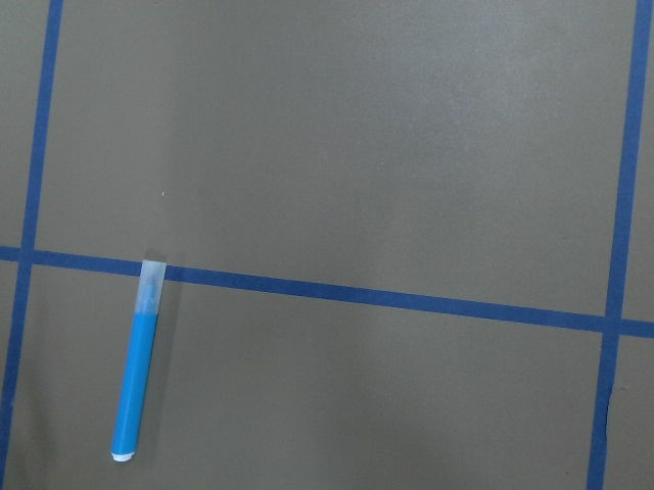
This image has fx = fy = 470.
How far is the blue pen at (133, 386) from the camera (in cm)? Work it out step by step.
Physical size ≈ 13.1 cm
Opposite edges: (121, 460), (155, 261)
Size in pixels = √((155 − 121)² + (460 − 261)²) = 202 px
Distance = focal length × physical size / size in pixels = 470 × 13.1 / 202 = 30.5 cm
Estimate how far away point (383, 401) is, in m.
0.305
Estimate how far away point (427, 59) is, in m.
0.311
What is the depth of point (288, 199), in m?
0.316
